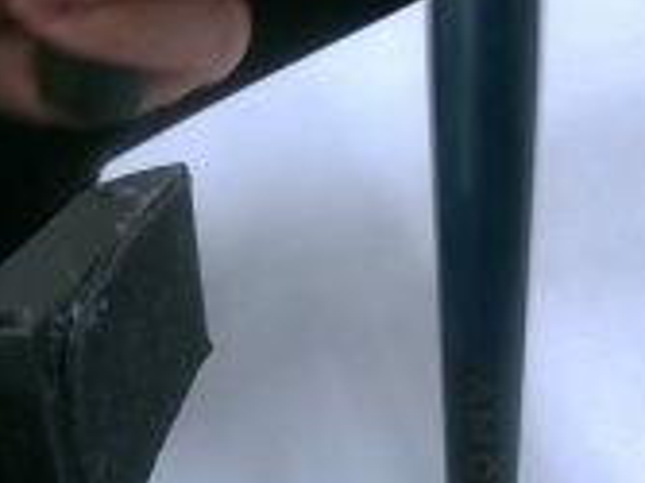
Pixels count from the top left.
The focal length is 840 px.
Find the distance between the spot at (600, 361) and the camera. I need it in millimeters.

Approximately 226 mm.

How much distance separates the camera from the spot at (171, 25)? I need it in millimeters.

Approximately 196 mm.

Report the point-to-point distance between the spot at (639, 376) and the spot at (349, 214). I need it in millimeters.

Approximately 151 mm.

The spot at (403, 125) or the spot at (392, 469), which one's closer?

The spot at (392, 469).

